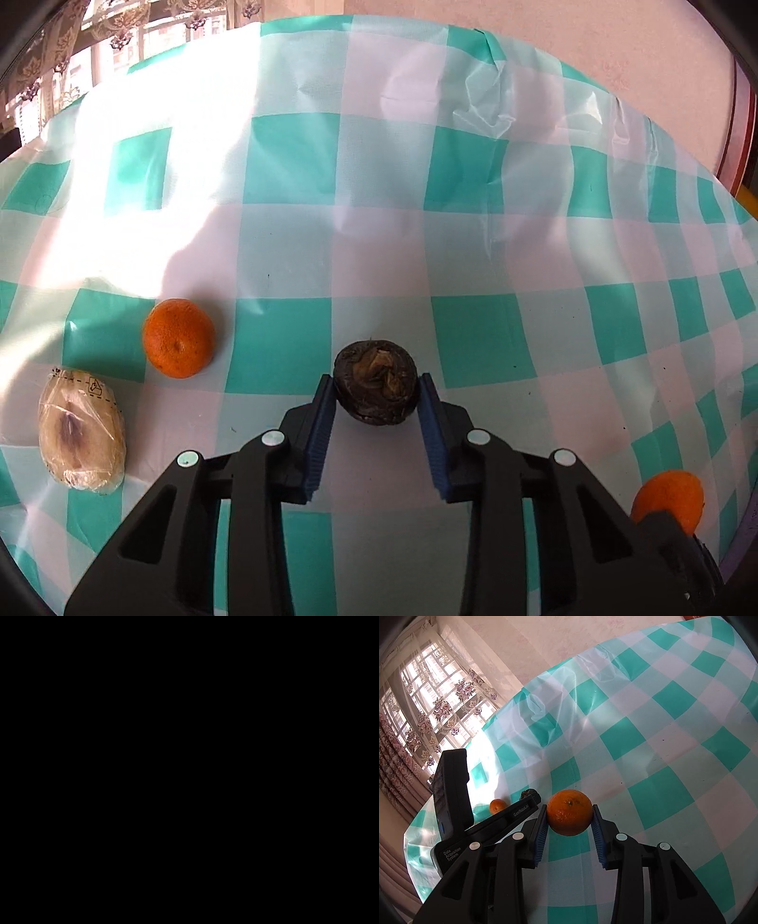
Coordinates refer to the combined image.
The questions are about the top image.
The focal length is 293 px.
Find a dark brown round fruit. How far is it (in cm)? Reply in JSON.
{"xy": [375, 381], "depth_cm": 10.8}
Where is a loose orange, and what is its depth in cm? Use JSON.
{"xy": [179, 337], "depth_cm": 11.5}
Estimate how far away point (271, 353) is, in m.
0.145
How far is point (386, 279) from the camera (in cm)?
16.9
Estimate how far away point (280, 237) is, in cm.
15.9
